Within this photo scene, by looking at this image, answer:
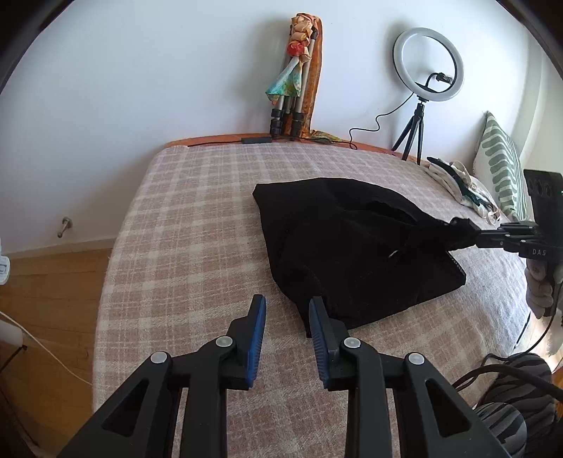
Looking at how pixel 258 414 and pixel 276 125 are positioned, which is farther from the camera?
pixel 276 125

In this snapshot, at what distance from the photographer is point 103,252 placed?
1.815 ft

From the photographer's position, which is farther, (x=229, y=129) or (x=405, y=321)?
(x=229, y=129)

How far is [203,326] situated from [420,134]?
731 millimetres

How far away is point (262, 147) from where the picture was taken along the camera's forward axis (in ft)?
1.372

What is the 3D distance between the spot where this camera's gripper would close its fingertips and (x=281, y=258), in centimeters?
6.8

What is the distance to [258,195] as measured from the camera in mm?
272

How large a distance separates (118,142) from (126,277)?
1.479ft

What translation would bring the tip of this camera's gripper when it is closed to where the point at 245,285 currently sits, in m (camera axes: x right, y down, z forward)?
(-0.034, 0.003, 0.057)

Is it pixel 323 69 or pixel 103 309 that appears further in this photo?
pixel 323 69

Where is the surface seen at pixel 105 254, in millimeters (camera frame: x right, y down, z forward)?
(-600, 38, 549)

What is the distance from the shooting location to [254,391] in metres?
0.126

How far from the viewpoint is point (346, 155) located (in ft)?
1.500

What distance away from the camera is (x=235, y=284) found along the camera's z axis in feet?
0.613

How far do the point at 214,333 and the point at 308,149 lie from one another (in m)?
0.415

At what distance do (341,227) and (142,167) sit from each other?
20.78 inches

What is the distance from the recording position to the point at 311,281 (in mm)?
169

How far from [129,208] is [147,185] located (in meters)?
0.058

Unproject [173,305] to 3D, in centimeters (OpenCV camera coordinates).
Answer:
(-9.4, 5.4, 16.3)

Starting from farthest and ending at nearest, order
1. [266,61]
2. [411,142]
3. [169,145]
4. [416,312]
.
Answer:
[411,142], [169,145], [266,61], [416,312]

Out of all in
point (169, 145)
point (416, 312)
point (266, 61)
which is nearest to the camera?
point (416, 312)

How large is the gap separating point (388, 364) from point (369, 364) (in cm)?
1.1

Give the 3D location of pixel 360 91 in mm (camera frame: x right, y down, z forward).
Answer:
(212, -416, 464)

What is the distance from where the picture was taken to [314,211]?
0.244 meters

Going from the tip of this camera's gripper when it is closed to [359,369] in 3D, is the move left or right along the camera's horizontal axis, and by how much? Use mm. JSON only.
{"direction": "right", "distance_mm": 26}

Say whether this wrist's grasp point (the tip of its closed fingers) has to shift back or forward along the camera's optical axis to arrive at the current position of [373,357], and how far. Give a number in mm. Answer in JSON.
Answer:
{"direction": "back", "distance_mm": 64}

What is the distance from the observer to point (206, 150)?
387 millimetres
